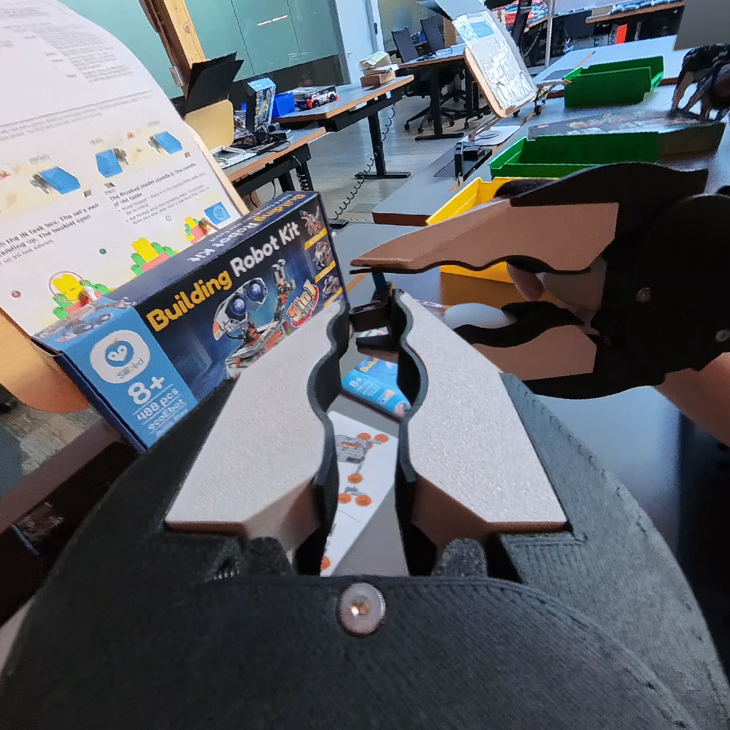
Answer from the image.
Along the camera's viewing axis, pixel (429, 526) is 2.9 inches out.
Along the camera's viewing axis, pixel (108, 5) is 123.6 inches out.
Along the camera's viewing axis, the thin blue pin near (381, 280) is 6.0 inches out.
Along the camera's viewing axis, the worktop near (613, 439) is 15.6 inches out.
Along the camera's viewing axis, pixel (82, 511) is 18.3 inches out.
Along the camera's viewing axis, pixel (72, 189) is 15.4 inches out.
